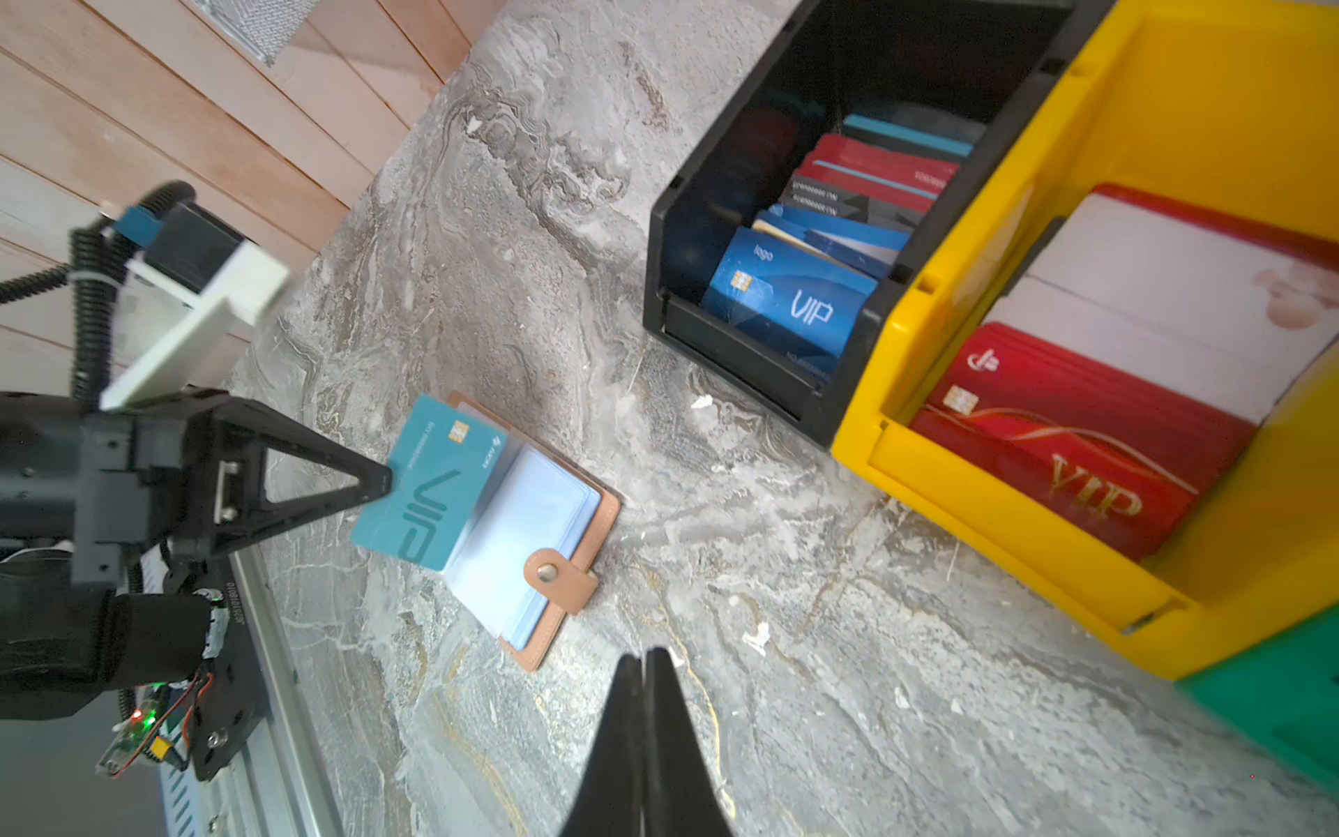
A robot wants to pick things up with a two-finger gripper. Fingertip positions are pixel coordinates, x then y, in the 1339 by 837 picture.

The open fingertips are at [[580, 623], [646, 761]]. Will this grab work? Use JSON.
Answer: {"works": false, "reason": "misses"}

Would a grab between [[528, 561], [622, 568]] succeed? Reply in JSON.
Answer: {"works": true}

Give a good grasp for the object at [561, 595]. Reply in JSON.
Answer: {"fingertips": [[554, 649], [582, 514]]}

